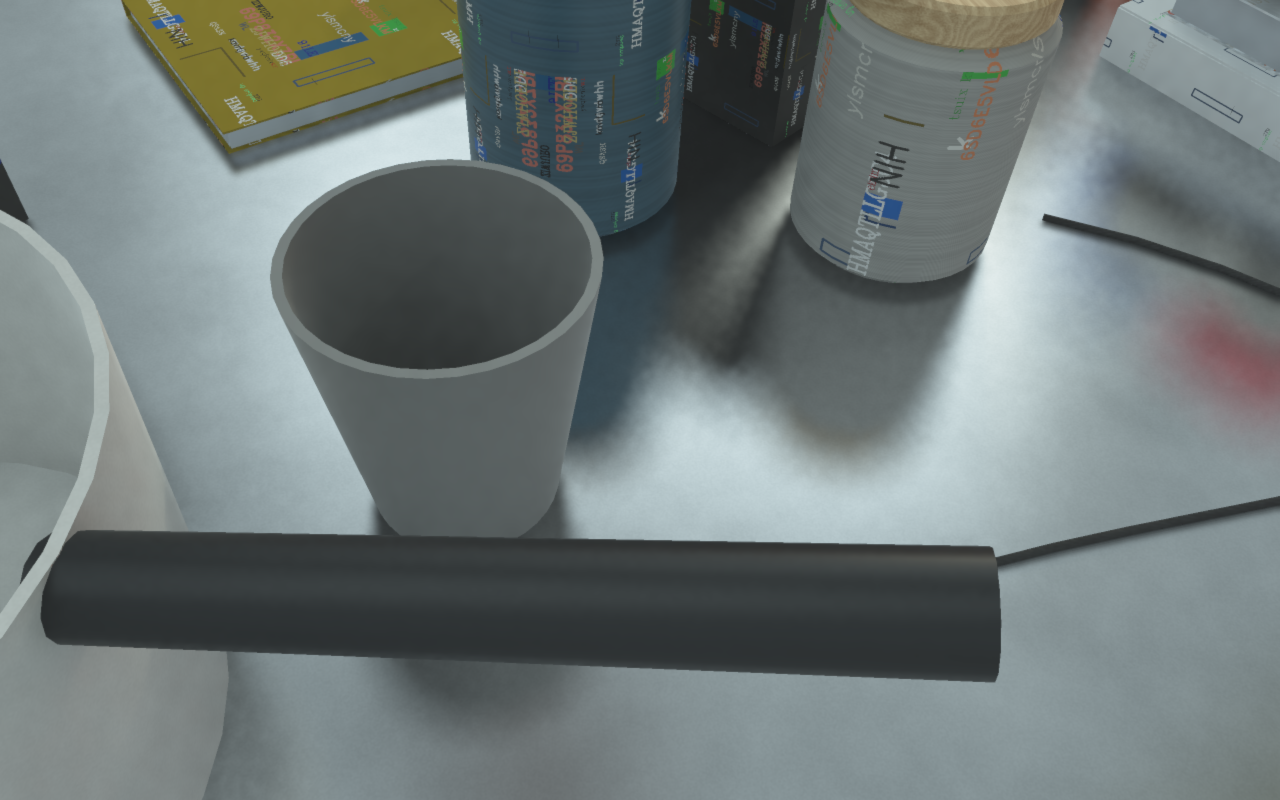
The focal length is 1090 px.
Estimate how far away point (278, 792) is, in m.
0.289
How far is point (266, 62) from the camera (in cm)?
49.8
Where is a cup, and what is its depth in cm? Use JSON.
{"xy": [444, 305], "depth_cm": 34.8}
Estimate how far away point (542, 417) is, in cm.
29.7
